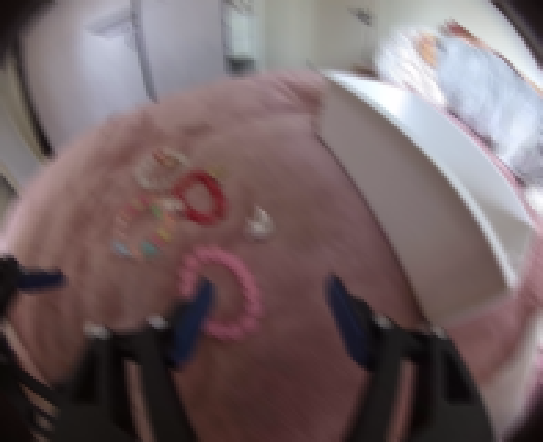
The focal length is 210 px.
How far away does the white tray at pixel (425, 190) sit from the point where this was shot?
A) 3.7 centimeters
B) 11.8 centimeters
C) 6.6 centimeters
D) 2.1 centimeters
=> B
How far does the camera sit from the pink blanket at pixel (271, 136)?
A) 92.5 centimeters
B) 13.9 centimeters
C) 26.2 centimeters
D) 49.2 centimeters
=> C
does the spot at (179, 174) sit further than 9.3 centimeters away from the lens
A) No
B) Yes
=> B
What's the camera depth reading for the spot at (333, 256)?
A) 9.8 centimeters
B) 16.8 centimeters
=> B
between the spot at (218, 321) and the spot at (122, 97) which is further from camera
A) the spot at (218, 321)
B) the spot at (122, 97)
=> B
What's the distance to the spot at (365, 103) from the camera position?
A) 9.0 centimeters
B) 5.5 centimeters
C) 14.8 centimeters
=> C
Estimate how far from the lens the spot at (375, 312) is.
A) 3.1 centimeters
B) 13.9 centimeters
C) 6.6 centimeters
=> B
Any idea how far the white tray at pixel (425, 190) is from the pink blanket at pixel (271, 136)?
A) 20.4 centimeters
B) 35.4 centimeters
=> A
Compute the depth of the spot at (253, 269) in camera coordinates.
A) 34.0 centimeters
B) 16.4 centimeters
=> B
